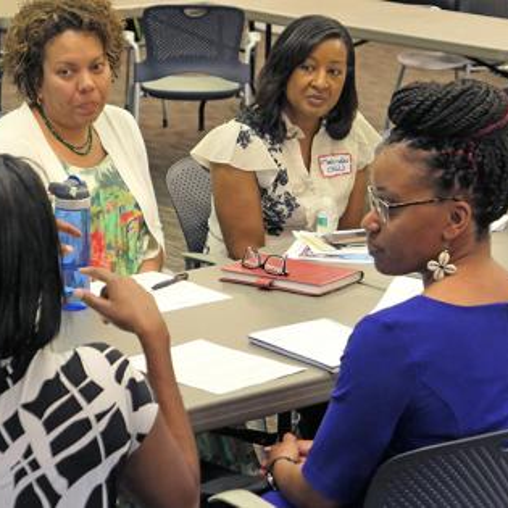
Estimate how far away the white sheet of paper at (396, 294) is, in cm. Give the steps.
Opposite edges: (372, 310), (423, 289)
Actual size ≈ 12.7 cm
Size in pixels = sqrt((423 - 372)^2 + (310 - 289)^2) = 55 px
Focal length ≈ 1500 px
Depth = focal length * actual size / size in pixels = 1500 * 12.7 / 55 = 346.4 cm
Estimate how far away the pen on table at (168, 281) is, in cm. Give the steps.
Opposite edges: (150, 288), (188, 273)
Actual size ≈ 9.5 cm
Size in pixels = sqrt((188 - 150)^2 + (288 - 273)^2) = 41 px
Depth = focal length * actual size / size in pixels = 1500 * 9.5 / 41 = 347.6 cm
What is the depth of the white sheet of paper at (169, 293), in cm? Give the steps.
Opposite edges: (90, 286), (230, 296)
Actual size ≈ 32.1 cm
Size in pixels = sqrt((230 - 90)^2 + (296 - 286)^2) = 140 px
Depth = focal length * actual size / size in pixels = 1500 * 32.1 / 140 = 343.9 cm
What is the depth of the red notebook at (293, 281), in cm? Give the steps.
Opposite edges: (221, 267), (357, 283)
Actual size ≈ 31.9 cm
Size in pixels = sqrt((357 - 221)^2 + (283 - 267)^2) = 137 px
Depth = focal length * actual size / size in pixels = 1500 * 31.9 / 137 = 349.3 cm
